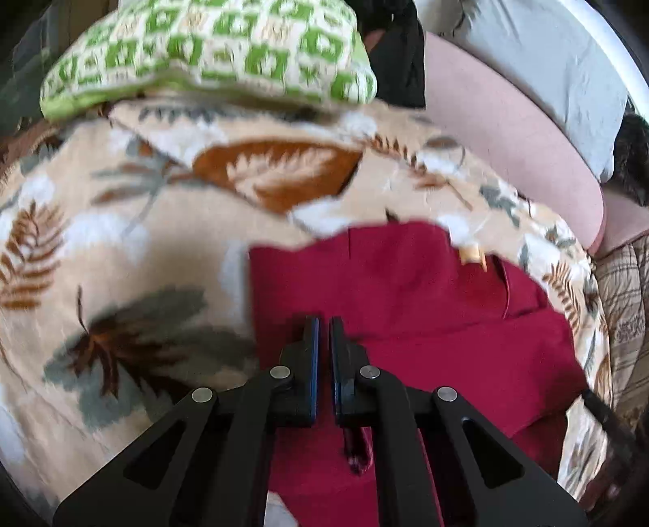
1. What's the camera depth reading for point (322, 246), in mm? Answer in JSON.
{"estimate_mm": 177}
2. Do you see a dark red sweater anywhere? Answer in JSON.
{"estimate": true}
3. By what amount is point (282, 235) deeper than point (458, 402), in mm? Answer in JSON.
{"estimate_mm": 128}
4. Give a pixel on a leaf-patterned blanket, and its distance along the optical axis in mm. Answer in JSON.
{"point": [122, 243], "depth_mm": 150}
